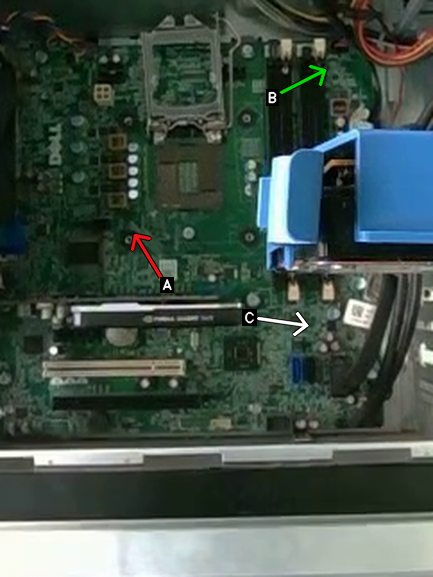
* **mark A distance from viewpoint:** 441 millimetres.
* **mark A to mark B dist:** 158 millimetres.
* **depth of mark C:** 436 millimetres.
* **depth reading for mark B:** 440 millimetres.
